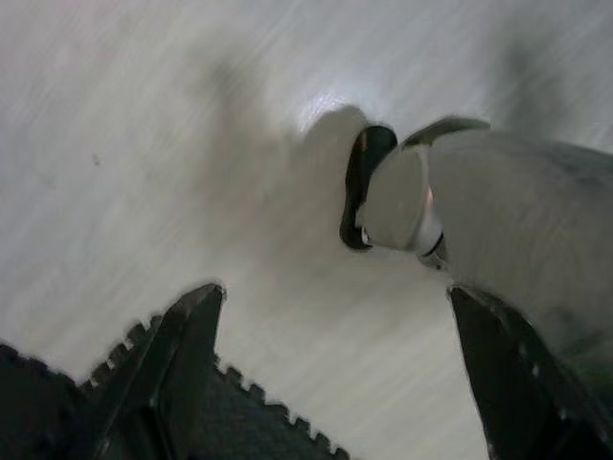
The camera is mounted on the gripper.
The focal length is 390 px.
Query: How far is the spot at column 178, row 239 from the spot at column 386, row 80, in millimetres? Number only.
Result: 384
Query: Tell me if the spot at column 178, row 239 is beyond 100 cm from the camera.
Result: no
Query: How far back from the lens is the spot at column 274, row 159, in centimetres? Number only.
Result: 58
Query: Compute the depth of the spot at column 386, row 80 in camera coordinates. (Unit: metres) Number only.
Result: 0.56
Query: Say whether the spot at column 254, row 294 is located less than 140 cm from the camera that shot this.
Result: yes
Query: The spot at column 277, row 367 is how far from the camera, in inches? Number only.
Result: 26
